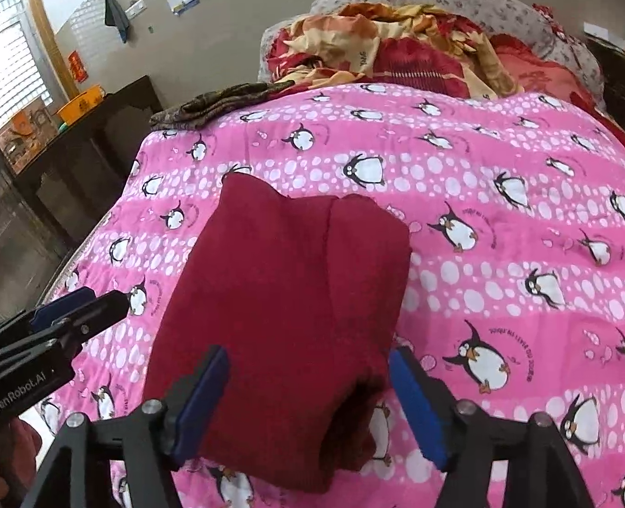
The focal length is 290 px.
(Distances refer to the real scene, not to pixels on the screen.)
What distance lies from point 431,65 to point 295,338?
79.8 centimetres

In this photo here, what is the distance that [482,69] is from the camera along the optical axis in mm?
600

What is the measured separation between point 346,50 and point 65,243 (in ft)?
7.439

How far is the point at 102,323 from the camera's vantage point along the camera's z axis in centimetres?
12.8

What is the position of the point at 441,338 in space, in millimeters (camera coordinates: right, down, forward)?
(106, 67, 207)

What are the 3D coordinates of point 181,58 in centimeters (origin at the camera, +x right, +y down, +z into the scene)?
(-74.6, -116.6, 123.8)

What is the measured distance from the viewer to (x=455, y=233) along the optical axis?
26.7cm

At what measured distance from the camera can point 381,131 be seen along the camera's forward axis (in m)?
0.359

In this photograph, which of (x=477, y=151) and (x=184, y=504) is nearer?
(x=184, y=504)

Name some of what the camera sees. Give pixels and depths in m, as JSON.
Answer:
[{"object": "blanket", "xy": [528, 246], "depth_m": 0.239}]

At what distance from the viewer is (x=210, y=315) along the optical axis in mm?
199

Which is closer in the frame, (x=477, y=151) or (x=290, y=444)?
(x=290, y=444)

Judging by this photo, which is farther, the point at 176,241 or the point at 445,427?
the point at 176,241

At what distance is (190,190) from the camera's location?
16.78 inches

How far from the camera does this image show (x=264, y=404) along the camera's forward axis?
142 millimetres

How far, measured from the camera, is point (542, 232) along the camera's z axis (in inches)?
9.63

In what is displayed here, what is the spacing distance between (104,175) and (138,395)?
2476 mm

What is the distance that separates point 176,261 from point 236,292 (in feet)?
0.595
